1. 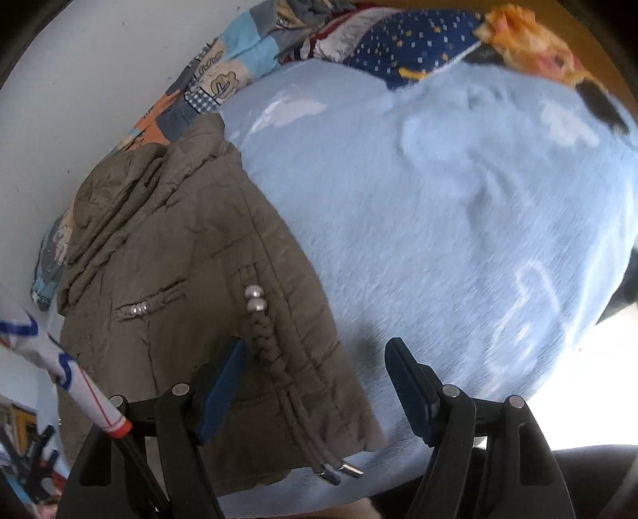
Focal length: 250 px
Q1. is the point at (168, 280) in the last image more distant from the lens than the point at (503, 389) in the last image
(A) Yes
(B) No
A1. A

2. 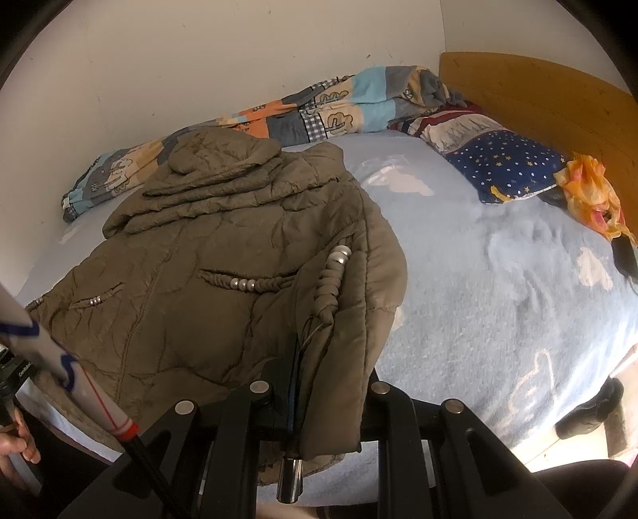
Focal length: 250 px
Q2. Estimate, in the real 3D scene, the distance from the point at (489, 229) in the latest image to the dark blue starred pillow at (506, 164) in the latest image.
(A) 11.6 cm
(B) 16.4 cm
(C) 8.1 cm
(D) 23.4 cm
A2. D

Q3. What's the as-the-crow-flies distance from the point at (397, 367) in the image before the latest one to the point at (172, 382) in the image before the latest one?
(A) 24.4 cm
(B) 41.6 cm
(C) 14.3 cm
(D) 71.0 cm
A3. C

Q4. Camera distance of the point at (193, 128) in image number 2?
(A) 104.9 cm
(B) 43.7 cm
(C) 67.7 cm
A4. C

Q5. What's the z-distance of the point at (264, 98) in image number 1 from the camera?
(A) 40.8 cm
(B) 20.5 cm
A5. A

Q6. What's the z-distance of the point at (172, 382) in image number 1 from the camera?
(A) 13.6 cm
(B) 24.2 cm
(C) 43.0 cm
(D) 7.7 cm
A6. A

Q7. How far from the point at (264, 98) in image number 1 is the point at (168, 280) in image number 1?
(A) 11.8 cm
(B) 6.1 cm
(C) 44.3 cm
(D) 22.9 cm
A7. C

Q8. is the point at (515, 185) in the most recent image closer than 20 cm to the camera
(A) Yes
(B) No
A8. B

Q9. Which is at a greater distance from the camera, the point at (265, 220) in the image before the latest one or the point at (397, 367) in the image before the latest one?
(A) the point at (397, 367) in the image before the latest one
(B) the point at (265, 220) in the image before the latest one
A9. B

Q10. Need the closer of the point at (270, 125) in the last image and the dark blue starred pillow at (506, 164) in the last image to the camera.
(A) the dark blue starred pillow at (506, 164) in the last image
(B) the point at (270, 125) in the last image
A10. A

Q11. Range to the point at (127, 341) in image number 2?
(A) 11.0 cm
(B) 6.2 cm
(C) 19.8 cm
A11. C

